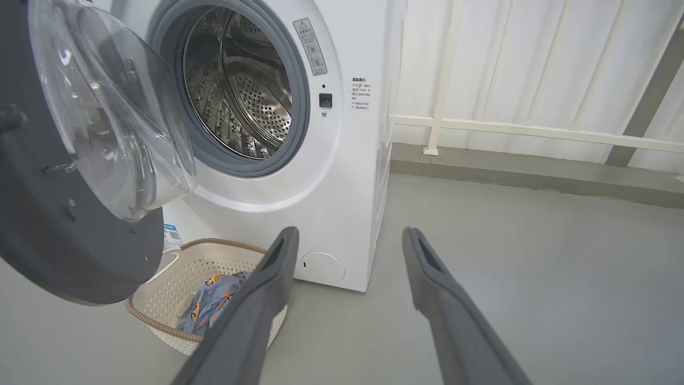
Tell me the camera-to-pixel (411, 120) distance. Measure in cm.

~115.7cm

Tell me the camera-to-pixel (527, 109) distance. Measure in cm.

~109.9cm

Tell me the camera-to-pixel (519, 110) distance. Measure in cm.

~111.2cm

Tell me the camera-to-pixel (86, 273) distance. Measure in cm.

~22.3cm

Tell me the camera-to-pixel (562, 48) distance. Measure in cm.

~96.7cm

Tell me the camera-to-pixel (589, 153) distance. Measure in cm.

~117.2cm

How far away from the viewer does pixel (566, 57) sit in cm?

~97.8cm

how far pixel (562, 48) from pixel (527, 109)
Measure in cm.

~24.4cm

